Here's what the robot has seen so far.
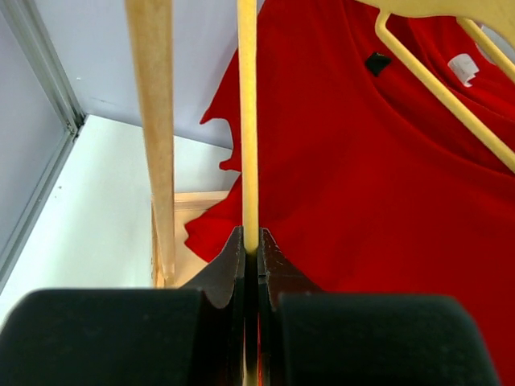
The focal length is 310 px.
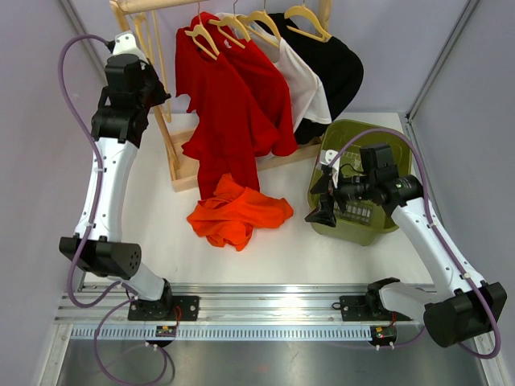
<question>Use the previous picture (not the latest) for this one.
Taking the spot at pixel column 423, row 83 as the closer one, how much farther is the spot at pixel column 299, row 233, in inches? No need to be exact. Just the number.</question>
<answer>7</answer>
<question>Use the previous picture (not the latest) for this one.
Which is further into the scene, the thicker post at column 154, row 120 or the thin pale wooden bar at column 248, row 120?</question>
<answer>thicker post</answer>
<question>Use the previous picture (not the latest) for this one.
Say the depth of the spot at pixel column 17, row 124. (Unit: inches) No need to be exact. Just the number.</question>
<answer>18</answer>
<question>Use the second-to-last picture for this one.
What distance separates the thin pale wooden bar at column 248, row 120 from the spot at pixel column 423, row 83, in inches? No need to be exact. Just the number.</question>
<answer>7</answer>
